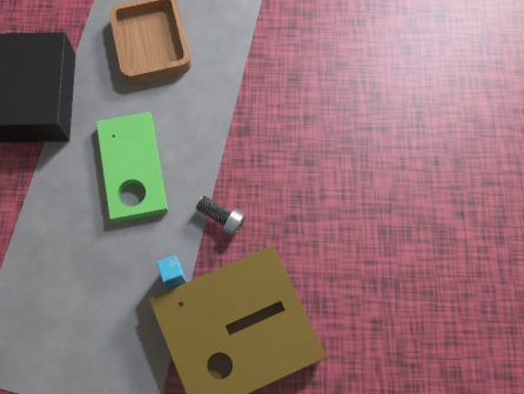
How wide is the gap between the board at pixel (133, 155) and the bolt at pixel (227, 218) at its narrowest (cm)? 3.3
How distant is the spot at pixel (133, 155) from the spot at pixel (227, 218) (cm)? 13.6
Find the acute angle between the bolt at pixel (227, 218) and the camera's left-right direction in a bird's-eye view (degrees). 31
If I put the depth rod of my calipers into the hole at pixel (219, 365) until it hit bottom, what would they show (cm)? 2.1
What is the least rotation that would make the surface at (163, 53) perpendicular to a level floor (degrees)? 90
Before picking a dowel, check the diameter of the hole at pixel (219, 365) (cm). 2.7
